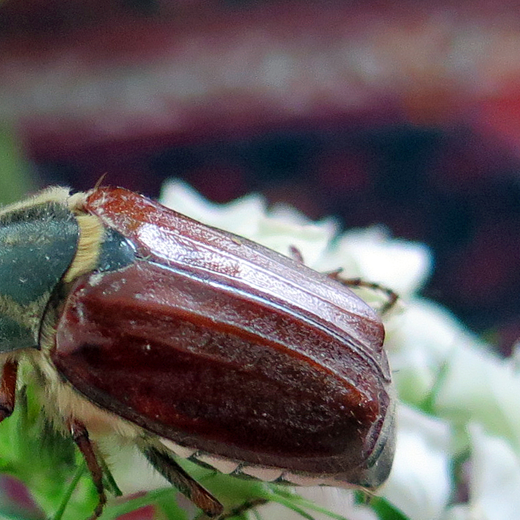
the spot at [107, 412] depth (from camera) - 5 cm.
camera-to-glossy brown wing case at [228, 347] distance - 5 cm.
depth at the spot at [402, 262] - 6 cm.
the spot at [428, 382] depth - 6 cm.
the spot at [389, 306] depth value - 6 cm.
